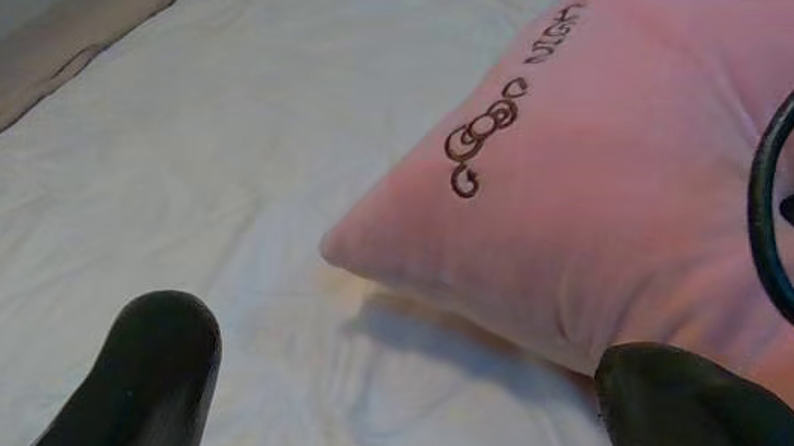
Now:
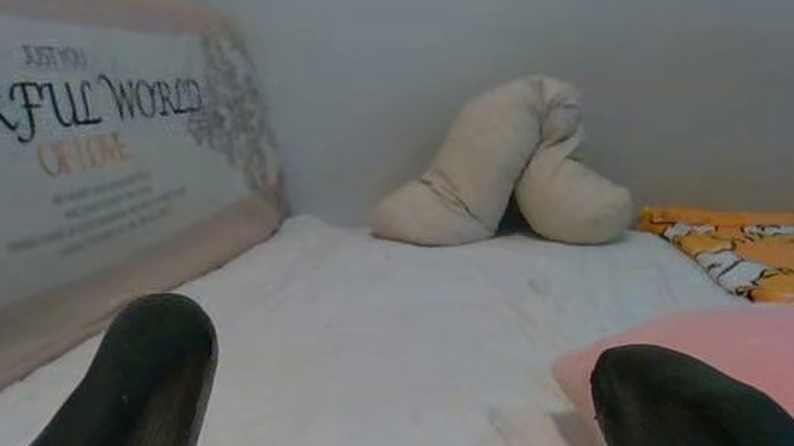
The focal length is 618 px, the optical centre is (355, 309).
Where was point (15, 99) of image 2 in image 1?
out of view
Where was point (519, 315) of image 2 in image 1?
[502, 8]
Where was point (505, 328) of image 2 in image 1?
[487, 24]
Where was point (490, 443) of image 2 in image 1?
hidden
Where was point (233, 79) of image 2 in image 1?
out of view
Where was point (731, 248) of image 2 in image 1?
out of view
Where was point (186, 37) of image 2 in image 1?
out of view
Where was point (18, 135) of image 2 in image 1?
out of view
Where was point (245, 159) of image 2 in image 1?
out of view
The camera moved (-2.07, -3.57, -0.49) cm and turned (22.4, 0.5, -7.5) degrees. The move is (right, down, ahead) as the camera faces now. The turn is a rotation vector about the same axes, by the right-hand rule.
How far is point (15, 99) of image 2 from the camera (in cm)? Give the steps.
Match in image 1: out of view, so can't triangulate
Depth ≈ 71.8 cm
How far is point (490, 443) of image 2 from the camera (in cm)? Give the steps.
Match in image 1: hidden, so can't triangulate
Depth ≈ 49.5 cm
